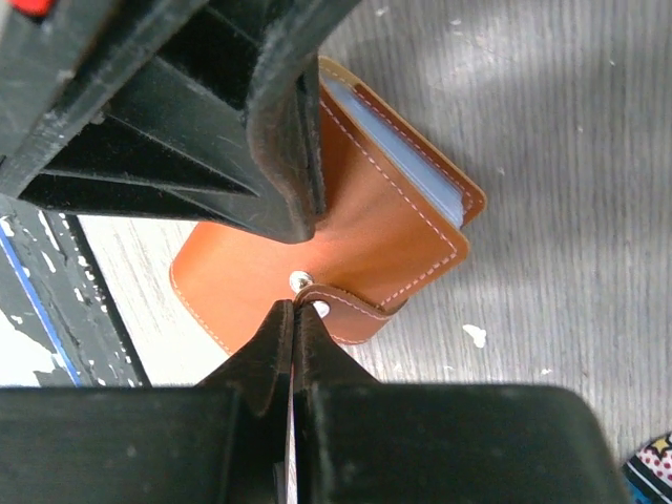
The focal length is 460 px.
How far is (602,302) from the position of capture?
0.503 ft

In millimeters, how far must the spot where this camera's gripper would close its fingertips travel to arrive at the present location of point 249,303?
25

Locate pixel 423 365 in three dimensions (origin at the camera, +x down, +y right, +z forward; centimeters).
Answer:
(4.7, 3.6, 19.0)

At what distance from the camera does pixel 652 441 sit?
16.8 centimetres

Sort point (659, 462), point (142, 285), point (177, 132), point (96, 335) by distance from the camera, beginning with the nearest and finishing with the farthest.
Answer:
point (177, 132) → point (659, 462) → point (142, 285) → point (96, 335)

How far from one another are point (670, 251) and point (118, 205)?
154 mm

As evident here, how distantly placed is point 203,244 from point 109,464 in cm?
14.1

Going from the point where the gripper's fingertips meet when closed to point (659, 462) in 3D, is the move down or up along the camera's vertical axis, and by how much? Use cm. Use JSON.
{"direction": "down", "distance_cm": 5.2}

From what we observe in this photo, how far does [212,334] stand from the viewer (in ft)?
0.59

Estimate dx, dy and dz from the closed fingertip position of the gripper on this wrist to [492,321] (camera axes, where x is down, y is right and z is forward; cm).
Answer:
(0.6, 7.2, 2.1)

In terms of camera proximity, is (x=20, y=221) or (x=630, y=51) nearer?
(x=630, y=51)

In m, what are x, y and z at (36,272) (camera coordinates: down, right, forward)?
(0.013, -0.183, 0.263)

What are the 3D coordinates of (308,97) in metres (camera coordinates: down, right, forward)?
(-0.031, -0.006, 0.092)

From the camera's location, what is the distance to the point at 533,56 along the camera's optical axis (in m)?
0.13

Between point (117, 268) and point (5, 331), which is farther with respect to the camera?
point (5, 331)

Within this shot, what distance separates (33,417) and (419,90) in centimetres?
13.8

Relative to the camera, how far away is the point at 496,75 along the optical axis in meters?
0.14

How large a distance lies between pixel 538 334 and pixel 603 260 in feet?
0.11

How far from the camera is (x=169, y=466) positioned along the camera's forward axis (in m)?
0.03

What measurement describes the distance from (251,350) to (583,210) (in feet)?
0.36

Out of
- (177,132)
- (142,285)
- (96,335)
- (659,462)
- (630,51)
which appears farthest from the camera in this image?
(96,335)

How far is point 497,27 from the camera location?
0.428ft

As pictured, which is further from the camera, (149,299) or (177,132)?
(149,299)

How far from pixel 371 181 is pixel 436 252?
0.091 ft

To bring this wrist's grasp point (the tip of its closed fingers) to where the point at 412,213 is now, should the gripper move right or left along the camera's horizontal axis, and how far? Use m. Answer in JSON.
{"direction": "right", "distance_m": 0.036}

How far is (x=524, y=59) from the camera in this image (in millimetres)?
131

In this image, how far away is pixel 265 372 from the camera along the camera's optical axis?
8.6 centimetres
